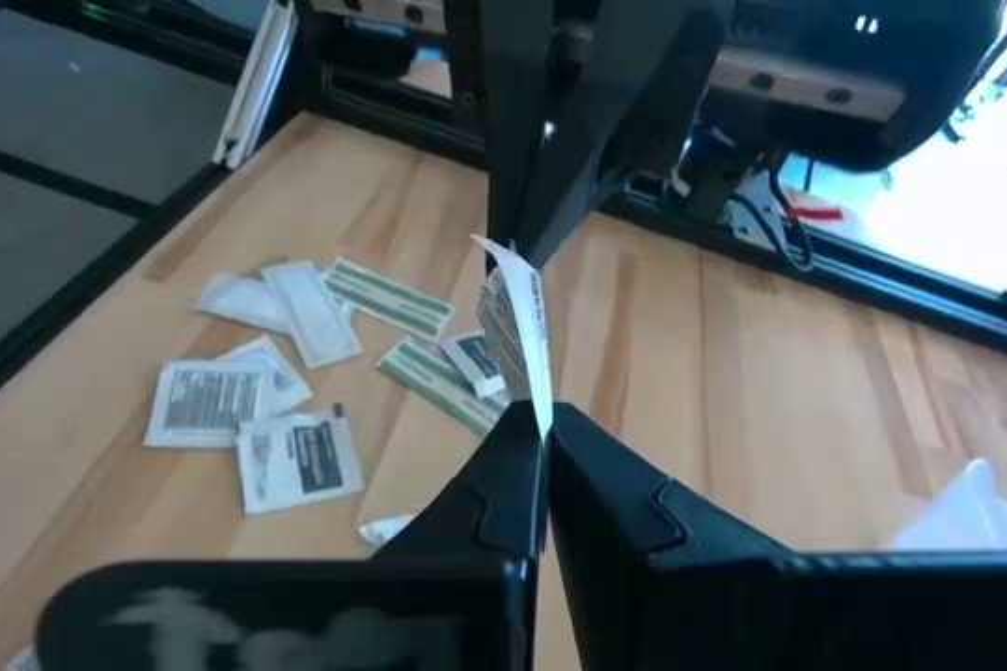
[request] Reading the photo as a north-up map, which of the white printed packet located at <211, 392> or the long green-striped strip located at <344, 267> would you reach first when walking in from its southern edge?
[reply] the white printed packet
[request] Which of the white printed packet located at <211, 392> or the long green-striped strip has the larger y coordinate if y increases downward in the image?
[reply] the white printed packet
